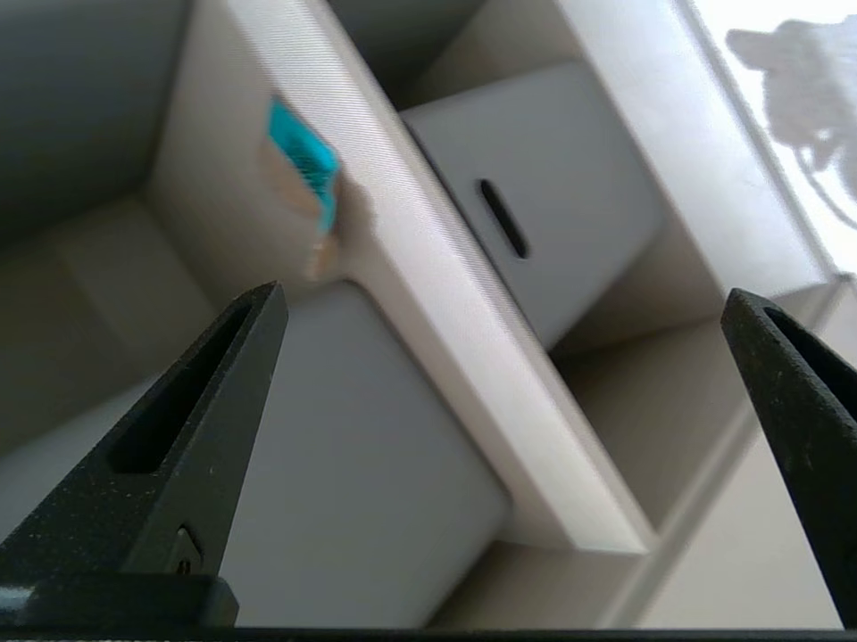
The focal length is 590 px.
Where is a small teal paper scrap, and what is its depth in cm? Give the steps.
Position in the image: (295, 139)
Endpoints: (279, 100), (336, 211)
Span in pixels = sqrt((336 - 279)**2 + (211 - 100)**2) = 125 px
Physical span ~ 8.4 cm
Distance from the camera = focal length * physical span / span in pixels = 590 * 8.4 / 125 = 39.6 cm
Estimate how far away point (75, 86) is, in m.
0.404
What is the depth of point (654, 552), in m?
0.377
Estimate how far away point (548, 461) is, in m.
0.412
